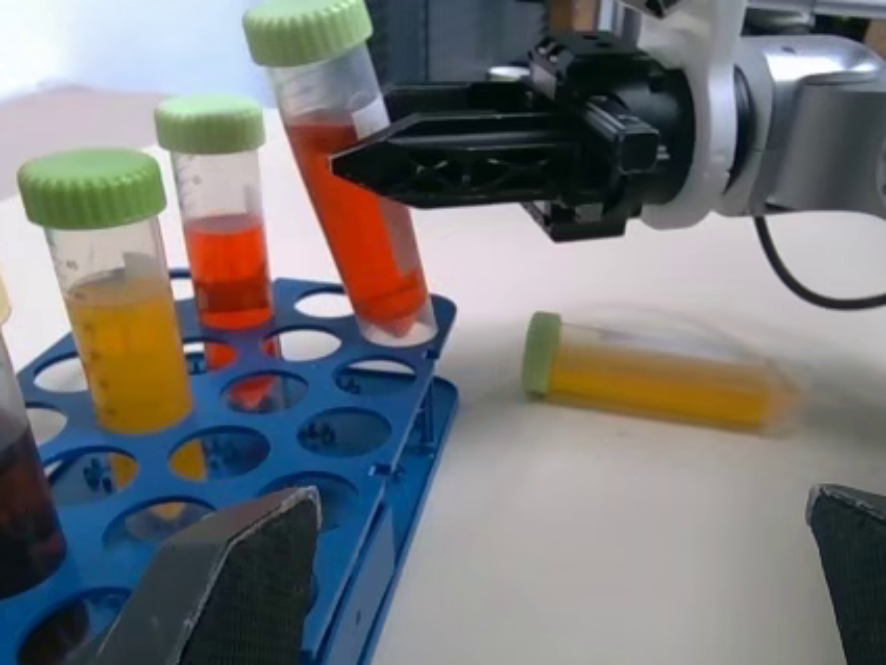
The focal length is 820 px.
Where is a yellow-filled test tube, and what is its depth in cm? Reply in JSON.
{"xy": [697, 380], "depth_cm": 34.3}
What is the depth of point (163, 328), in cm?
24.1
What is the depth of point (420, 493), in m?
0.295
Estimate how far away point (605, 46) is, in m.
0.265
